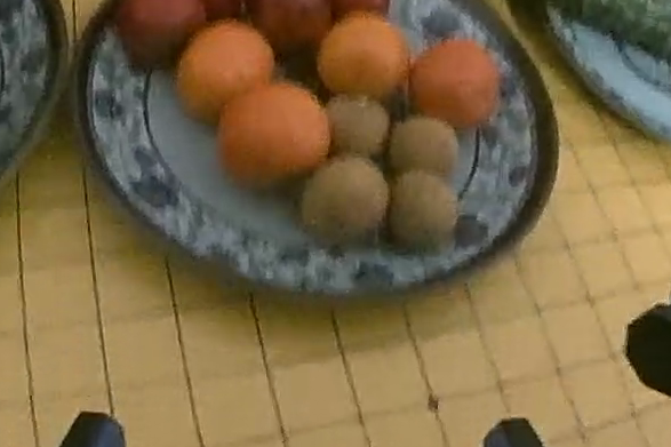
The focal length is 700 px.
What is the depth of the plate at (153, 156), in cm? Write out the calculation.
Actual size ≈ 17.4 cm
Edge pixels: (75, 75), (557, 160)
Apparent size = sqrt((557 - 75)^2 + (160 - 75)^2) = 489 px
Distance from the camera = focal length * actual size / apparent size = 700 * 17.4 / 489 = 24.9 cm
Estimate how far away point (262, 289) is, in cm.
20.0
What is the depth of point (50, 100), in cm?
22.2
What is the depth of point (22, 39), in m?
0.245
